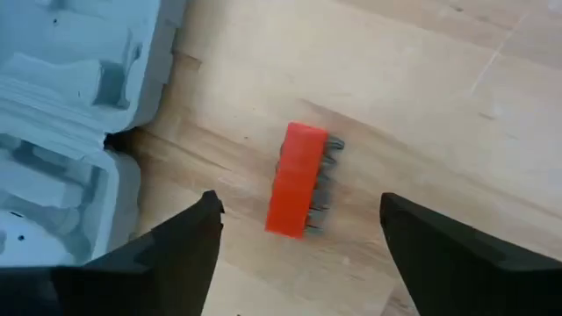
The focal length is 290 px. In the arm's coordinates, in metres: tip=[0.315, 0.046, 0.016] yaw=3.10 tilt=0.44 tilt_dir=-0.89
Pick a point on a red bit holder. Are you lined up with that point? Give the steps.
Red bit holder: at (305, 161)
Spot straight below the gripper: (313, 201)
Error right in the image ≈ -0.003 m
Error up in the image ≈ 0.017 m
Image right, in the arm's axes = (cos(yaw), sin(yaw)) = (cos(3.10), sin(3.10)) = (-0.999, 0.042)
Image up, in the arm's axes = (-sin(yaw), cos(yaw)) = (-0.042, -0.999)
Move = error right × image right + error up × image up = -0.003 × (-0.999, 0.042) + 0.017 × (-0.042, -0.999) = (0.002, -0.017) m
New position = tip + move = (0.315, 0.046) + (0.002, -0.017) = (0.317, 0.029) m
Length of the move = √(0.002² + (-0.017)²) = 0.017 m
Lined up (within 0.02 m)? 0.017 < 0.02, so yes
